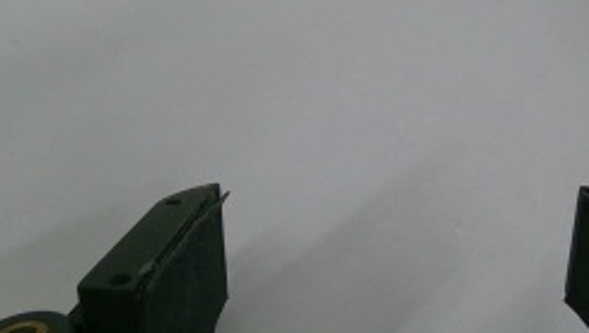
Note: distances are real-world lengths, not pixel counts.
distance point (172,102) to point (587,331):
12 cm
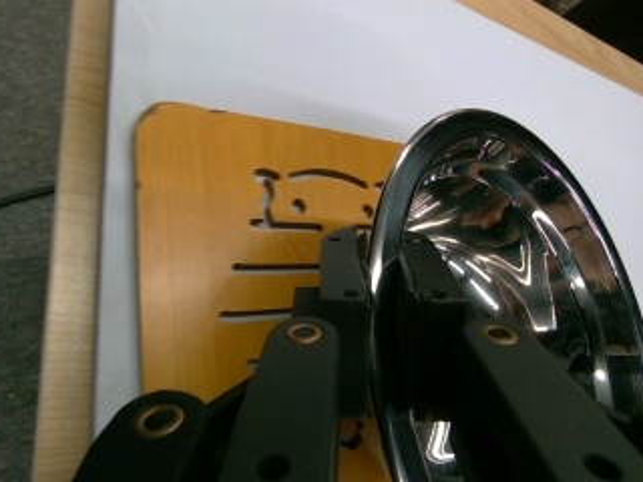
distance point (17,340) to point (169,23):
71 cm
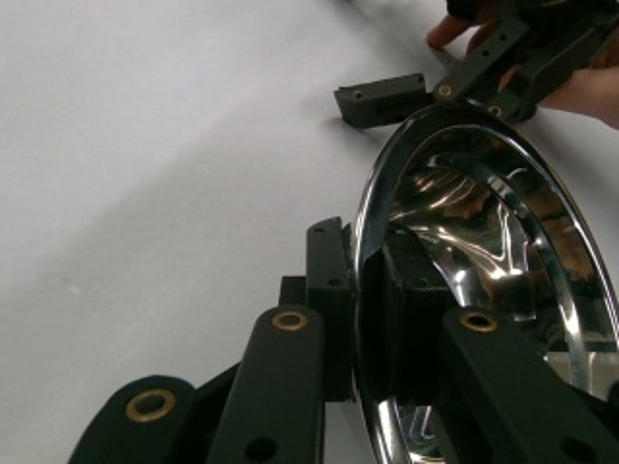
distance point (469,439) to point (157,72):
16 cm
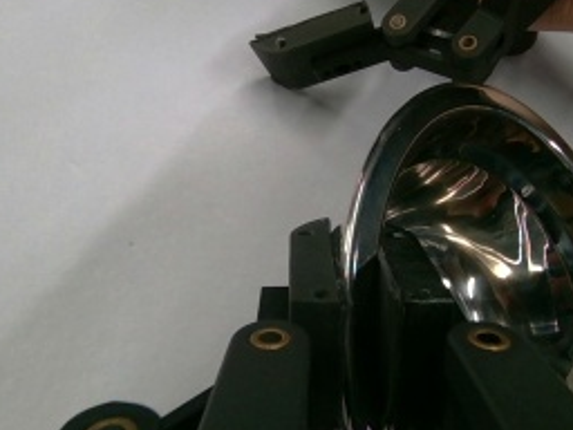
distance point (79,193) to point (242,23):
9 cm
